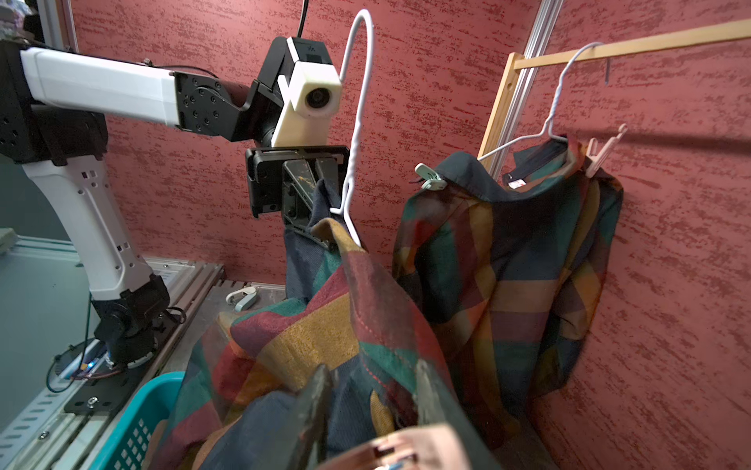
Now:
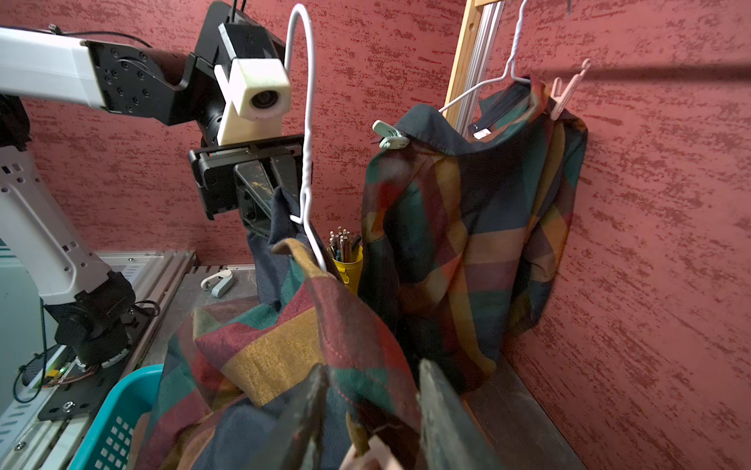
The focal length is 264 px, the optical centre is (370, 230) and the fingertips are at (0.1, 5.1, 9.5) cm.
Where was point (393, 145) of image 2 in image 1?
[433, 187]
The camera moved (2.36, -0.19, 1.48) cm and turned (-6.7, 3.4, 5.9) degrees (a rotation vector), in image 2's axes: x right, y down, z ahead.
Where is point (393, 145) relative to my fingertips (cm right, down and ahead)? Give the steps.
Match in image 1: (433, 187)
Lens distortion: small
With the camera's turn undone = (433, 187) rotated by (6.7, -3.4, -5.9) degrees = (412, 150)
Shift in x = 412 - 393 = 19 px
Pixels from centre = 412 - 370 = 42 px
Depth = (focal length × move right - pixels from centre × move ahead) / shift = (264 × 2.36 - 42 × 1.48) / 19 = (623.04 - 62.16) / 19 = 560.88 / 19 = 29.5 cm
Right of the camera ≈ 2.6 cm
Down from the camera ≈ -8.8 cm
From the fingertips = (right, down, depth) - fingertips = (2.6, -8.8, 29.5) - (0.1, 5.1, 9.5) = (2.5, -13.9, 20.0) cm
Is that point where the fingertips would close? no
